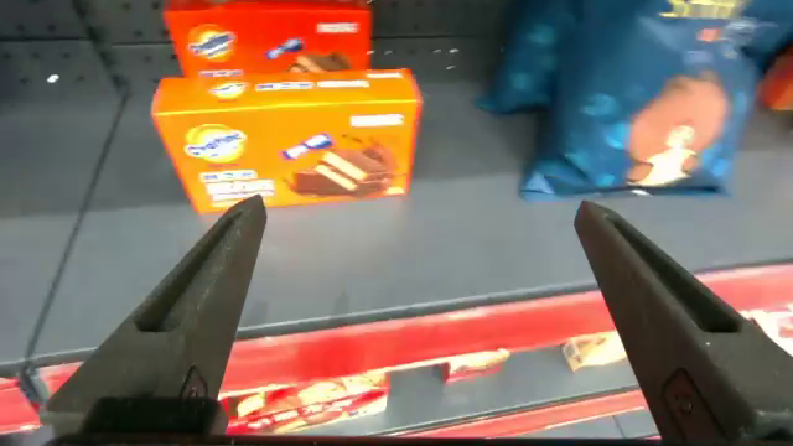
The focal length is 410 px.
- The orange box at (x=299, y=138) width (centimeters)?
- about 10.3 cm
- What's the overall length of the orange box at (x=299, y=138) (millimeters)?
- about 173 mm
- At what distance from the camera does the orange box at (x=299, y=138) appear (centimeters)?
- about 28.9 cm
